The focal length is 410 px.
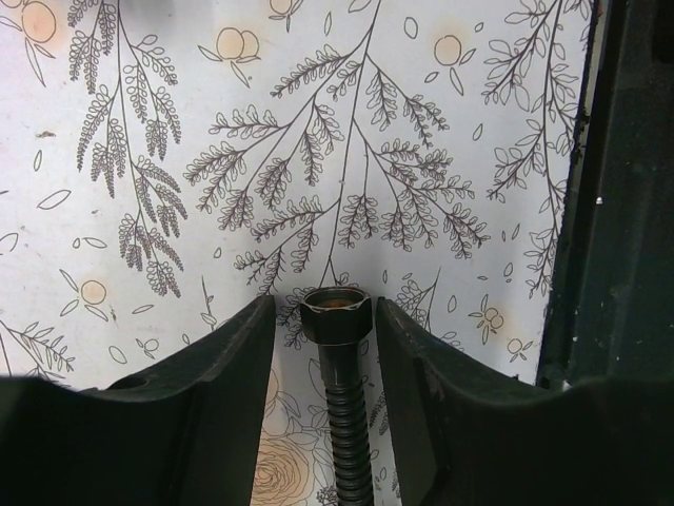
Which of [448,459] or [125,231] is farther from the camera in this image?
[125,231]

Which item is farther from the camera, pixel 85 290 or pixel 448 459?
pixel 85 290

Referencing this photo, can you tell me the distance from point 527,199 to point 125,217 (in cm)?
14.0

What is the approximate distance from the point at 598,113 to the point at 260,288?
0.433 feet

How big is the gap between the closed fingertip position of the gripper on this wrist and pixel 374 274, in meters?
0.021

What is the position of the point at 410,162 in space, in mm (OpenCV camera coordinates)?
(28, -32, 140)

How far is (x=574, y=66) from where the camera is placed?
5.25 inches

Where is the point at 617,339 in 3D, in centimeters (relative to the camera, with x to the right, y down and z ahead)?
(11.4, 3.3, 16.1)

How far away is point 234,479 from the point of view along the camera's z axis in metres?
0.092

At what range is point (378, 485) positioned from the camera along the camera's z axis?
0.562 ft

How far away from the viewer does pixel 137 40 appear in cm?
13.0

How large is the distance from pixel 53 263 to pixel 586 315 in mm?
200

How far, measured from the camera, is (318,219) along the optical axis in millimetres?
144

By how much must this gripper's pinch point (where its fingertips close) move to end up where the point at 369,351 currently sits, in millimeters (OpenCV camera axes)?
(17, 18, 7)

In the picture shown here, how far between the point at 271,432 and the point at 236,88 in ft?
0.423

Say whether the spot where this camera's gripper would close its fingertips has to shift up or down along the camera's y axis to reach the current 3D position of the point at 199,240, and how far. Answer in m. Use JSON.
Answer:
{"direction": "up", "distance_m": 0.024}

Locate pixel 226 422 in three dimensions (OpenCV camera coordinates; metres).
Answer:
(-0.021, 0.034, 0.086)

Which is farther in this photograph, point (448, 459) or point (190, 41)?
point (190, 41)

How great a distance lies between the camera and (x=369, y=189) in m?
0.142

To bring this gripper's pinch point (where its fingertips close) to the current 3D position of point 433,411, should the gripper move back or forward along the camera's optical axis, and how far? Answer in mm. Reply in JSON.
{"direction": "back", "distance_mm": 79}

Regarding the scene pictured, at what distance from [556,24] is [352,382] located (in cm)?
13.5

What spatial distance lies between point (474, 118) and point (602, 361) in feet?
0.360

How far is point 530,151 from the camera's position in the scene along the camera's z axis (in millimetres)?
140

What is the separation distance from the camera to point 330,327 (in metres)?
0.134

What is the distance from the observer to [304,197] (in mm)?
142
